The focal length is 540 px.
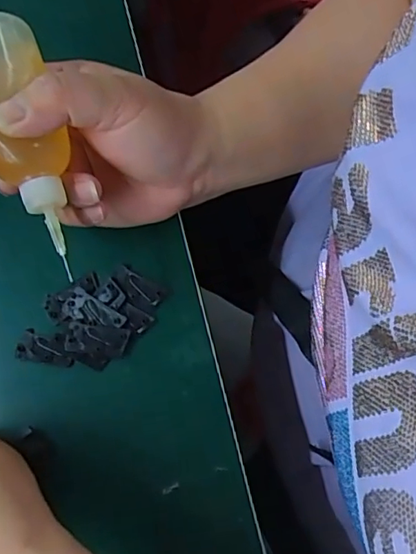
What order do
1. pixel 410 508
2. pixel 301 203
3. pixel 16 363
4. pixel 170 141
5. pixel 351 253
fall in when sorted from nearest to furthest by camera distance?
1. pixel 410 508
2. pixel 351 253
3. pixel 170 141
4. pixel 16 363
5. pixel 301 203

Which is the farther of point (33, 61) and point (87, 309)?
point (87, 309)

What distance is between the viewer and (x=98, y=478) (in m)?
0.289

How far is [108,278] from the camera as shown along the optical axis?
0.320 metres

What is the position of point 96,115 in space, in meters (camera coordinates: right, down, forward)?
(-0.051, -0.073, 0.251)

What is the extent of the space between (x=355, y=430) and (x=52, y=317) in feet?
0.590

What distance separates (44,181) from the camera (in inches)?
9.94

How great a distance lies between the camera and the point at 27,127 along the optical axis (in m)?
0.240

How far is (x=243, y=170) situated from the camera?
322mm

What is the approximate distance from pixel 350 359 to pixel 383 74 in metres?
0.127

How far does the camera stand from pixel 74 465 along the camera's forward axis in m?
0.291

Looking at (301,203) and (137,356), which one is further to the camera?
(301,203)

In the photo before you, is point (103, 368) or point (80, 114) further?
point (103, 368)

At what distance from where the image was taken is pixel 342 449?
25.0 centimetres

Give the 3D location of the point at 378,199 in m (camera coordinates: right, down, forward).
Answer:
(0.070, -0.032, 0.225)

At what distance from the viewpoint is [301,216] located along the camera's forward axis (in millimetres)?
443

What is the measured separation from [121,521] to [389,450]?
0.152m

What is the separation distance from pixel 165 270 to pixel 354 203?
4.92 inches

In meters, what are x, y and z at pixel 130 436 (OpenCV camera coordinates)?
(-0.044, 0.090, 0.298)

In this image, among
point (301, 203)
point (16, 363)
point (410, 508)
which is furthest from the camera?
point (301, 203)

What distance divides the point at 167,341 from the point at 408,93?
0.177m

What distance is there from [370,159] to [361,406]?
10.8cm

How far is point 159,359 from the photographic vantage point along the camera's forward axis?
12.16 inches
